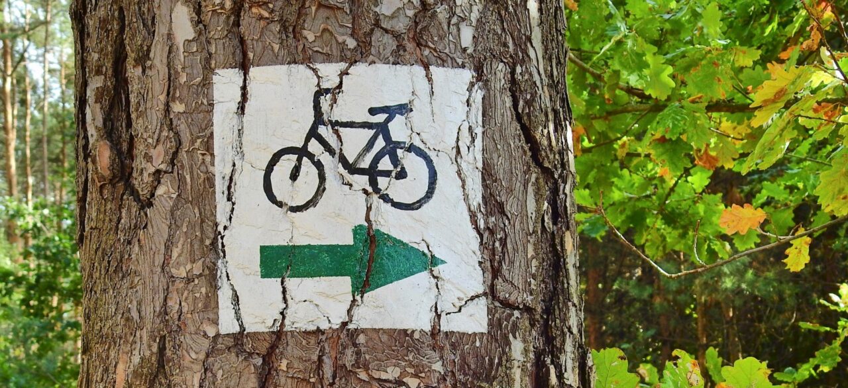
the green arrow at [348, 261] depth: 718 mm.
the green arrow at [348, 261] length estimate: 135 mm.
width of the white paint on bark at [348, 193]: 205 mm.
